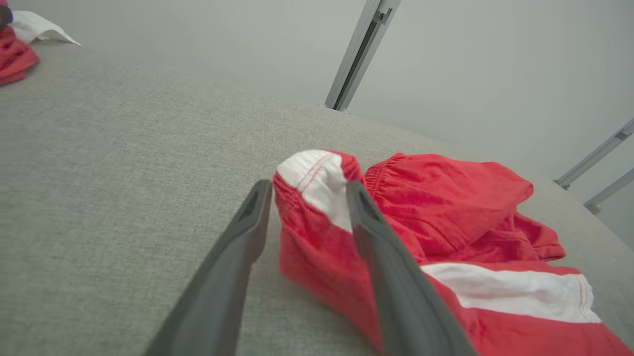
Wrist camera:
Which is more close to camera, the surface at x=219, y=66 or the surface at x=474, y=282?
the surface at x=474, y=282
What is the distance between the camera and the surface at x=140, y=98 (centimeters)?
The surface at x=140, y=98 sits about 22.6 centimetres away.
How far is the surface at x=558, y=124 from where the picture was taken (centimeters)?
I'd estimate 77.0 centimetres.
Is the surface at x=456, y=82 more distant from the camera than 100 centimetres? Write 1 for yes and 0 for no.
0
